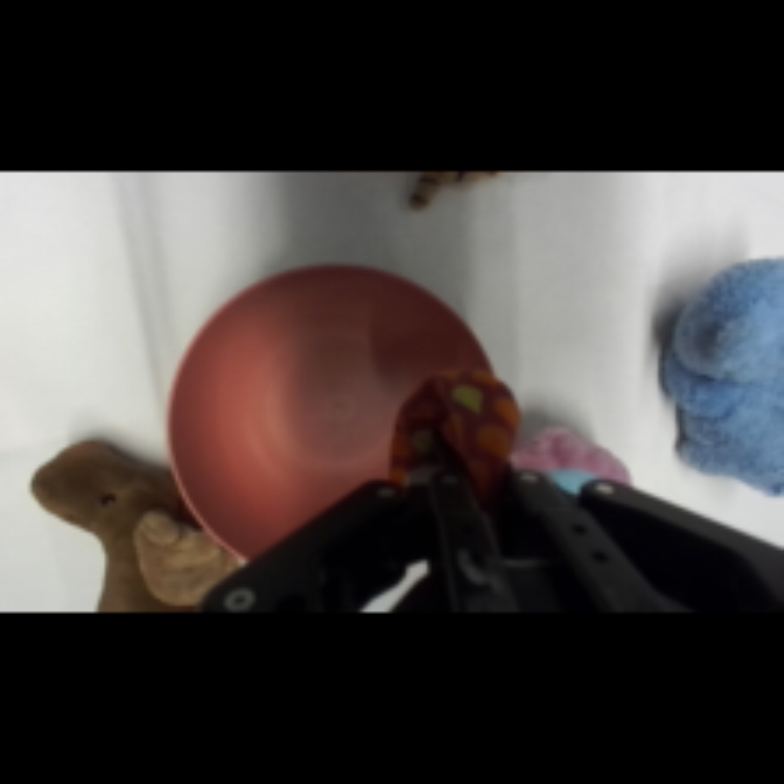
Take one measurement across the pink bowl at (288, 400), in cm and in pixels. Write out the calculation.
True span ≈ 16.5 cm
Edge pixels: (189, 506), (412, 284)
Span in pixels = √((412 − 189)² + (506 − 284)²) = 315 px
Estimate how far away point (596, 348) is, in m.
0.288
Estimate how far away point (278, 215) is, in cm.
25.3
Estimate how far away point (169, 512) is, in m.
0.245
